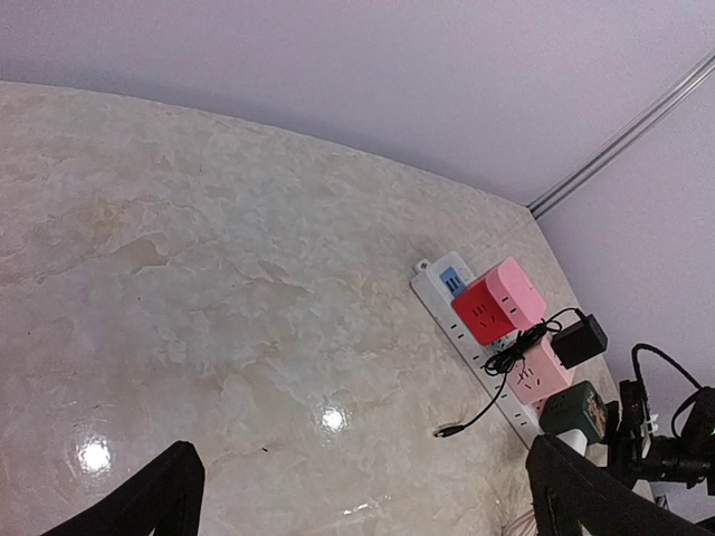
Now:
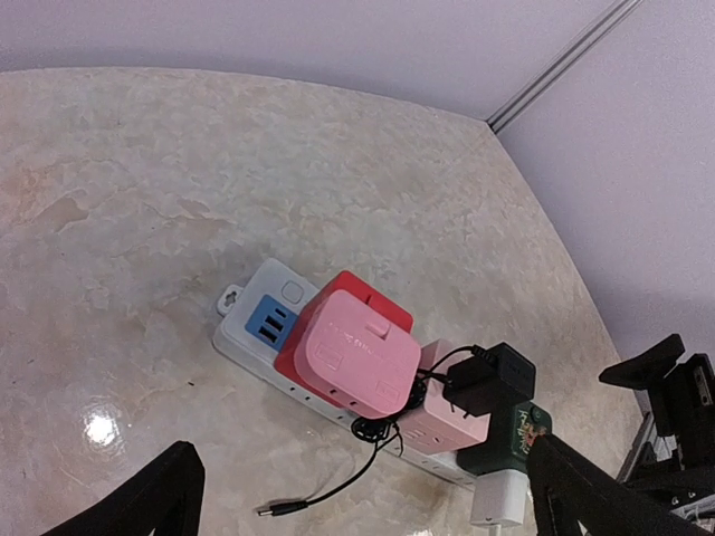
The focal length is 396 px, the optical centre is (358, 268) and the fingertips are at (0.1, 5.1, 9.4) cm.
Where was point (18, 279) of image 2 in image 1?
[88, 317]
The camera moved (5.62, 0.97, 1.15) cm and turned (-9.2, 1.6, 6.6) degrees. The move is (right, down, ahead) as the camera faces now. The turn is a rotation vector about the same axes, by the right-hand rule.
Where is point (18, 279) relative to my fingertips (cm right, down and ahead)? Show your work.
In image 1: (88, 317)
Lens distortion: too large to triangulate
Depth ≈ 20.3 cm
Right of the camera ≈ -23.7 cm
Down from the camera ≈ 0.8 cm
Offset = (right, down, depth) - fingertips = (-23.7, 0.8, 20.3) - (0.1, 5.1, 9.4) = (-23.8, -4.3, 10.9) cm
Is that point where the fingertips would close? no
